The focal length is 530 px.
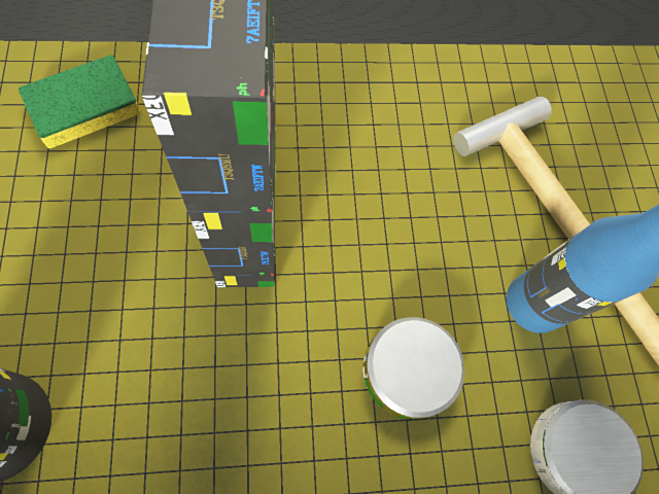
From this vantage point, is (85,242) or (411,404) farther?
(85,242)

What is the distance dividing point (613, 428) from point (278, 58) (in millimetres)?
495

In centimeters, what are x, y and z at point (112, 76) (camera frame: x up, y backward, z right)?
(17.4, -53.9, -22.1)

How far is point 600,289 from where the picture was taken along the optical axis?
1.263 feet

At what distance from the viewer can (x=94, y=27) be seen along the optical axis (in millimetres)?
1569

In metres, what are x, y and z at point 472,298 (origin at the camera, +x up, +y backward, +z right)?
(-0.050, -0.513, 0.138)

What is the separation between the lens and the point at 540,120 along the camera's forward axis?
1.893 ft

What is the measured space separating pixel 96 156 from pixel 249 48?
1.166ft

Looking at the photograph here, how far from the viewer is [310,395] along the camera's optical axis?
468 mm

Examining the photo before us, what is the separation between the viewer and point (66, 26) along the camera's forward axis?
5.125 feet

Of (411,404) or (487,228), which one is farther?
(487,228)

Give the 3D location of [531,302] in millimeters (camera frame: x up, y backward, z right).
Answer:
(-49, -467, 179)

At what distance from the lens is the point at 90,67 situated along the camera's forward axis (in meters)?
0.54

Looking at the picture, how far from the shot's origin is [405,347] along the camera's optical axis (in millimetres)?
455

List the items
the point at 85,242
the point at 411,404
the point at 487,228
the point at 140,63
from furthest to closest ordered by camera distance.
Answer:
the point at 140,63, the point at 487,228, the point at 85,242, the point at 411,404

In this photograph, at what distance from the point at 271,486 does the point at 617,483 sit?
0.927 feet

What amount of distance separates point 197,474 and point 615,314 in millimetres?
418

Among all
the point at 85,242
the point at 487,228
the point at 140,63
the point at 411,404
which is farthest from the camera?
the point at 140,63

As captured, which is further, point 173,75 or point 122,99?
point 122,99

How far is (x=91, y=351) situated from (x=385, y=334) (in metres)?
0.26

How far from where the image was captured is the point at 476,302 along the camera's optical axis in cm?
51.2

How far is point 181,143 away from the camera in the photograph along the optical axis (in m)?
0.26

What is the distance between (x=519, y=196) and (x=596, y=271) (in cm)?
19.5
